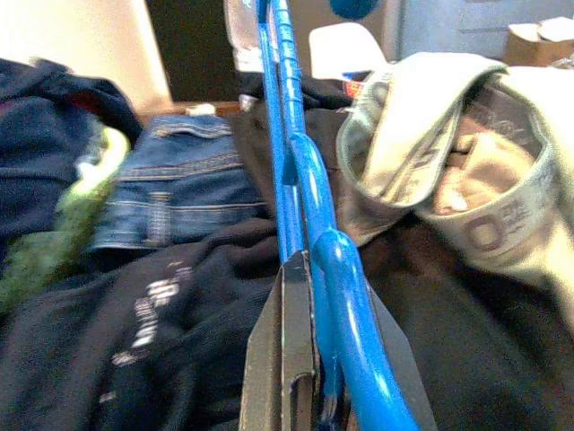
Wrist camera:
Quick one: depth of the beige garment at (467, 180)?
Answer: 18.2 cm
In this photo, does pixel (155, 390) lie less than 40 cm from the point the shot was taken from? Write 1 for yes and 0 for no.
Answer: 1
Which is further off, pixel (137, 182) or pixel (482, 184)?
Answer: pixel (137, 182)
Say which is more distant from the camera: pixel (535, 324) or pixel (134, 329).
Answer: pixel (134, 329)
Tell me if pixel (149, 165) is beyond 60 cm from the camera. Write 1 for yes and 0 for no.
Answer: 0
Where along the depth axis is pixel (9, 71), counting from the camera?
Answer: 31.8 cm
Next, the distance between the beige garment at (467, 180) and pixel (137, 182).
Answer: 24.7 cm
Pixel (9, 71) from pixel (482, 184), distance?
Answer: 39.0 cm
